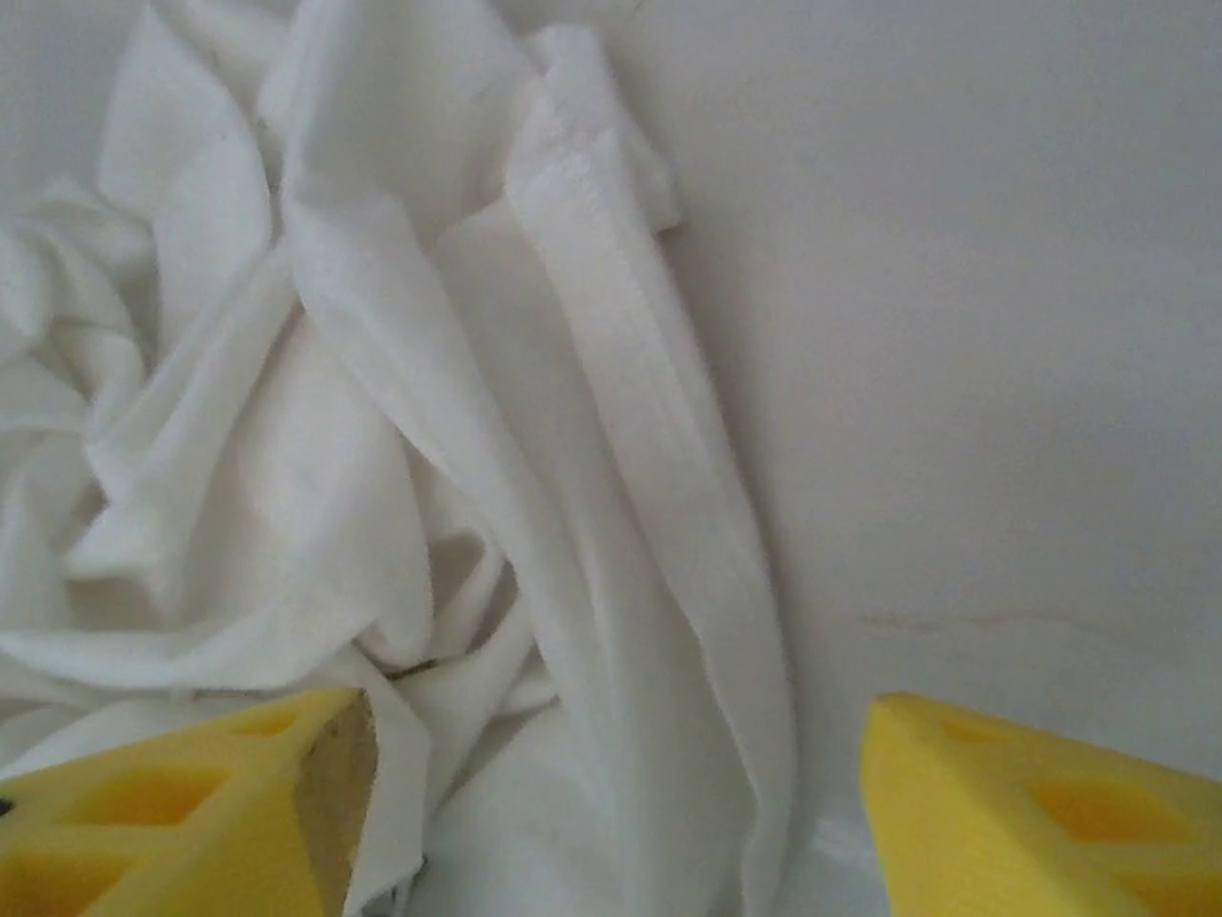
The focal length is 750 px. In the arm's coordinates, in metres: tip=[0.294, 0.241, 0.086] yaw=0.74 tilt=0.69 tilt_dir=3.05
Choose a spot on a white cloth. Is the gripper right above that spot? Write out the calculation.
White cloth: pixel (256, 533)
Spot straight below the gripper: (768, 638)
Gap right in the picture ≈ -0.108 m
Gap up in the picture ≈ 0.018 m
Picture right, in the arm's axes = (cos(yaw), sin(yaw)) = (cos(0.74), sin(0.74)) = (0.738, 0.674)
Picture up, in the arm's axes = (-sin(yaw), cos(yaw)) = (-0.674, 0.738)
Move = gap right × picture right + gap up × picture up = -0.108 × (0.738, 0.674) + 0.018 × (-0.674, 0.738) = (-0.092, -0.060) m
New position = tip + move = (0.294, 0.241) + (-0.092, -0.060) = (0.202, 0.181) m
Distance to move = √((-0.092)² + (-0.060)²) = 0.110 m
Lined up (within 0.02 m)? 0.110 ≥ 0.02, so no
